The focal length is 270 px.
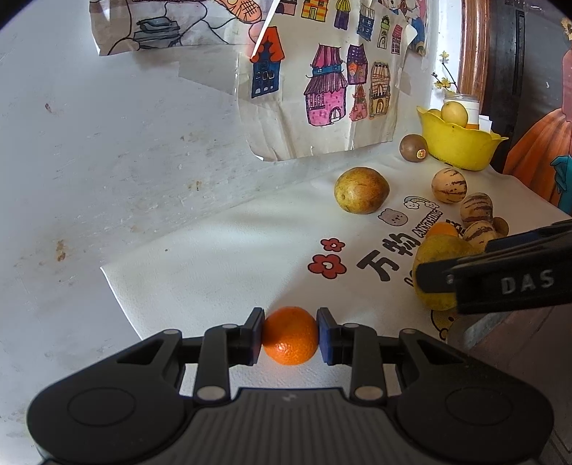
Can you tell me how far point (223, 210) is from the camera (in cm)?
28.4

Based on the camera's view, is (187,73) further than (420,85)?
No

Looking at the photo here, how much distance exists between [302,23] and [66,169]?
27.7 centimetres

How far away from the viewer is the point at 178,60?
185 mm

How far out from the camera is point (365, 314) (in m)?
0.177

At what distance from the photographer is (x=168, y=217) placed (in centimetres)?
24.7

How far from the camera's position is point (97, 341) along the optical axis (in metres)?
0.220

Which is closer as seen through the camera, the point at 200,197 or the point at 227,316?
the point at 227,316

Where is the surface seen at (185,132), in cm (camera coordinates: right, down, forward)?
(-9.3, -9.3, 22.4)

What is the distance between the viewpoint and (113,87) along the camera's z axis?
15.8 centimetres

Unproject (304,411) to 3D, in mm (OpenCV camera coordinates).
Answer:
(4, 39, 49)

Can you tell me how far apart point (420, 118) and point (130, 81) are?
0.562 meters

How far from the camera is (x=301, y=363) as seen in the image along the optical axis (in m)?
0.134

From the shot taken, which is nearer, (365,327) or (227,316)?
(365,327)

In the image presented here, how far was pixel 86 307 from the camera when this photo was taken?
20.5 cm

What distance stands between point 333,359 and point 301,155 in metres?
0.256

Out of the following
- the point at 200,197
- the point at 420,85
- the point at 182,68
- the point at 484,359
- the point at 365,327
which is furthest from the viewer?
the point at 420,85

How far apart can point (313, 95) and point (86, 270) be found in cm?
31.6

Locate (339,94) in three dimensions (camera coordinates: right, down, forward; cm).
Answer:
(7.2, -19.0, 33.0)

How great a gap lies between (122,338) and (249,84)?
11.91 inches

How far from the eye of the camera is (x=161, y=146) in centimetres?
21.3

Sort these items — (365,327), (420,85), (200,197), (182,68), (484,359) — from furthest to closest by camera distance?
1. (420,85)
2. (200,197)
3. (182,68)
4. (484,359)
5. (365,327)

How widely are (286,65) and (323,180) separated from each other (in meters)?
0.164
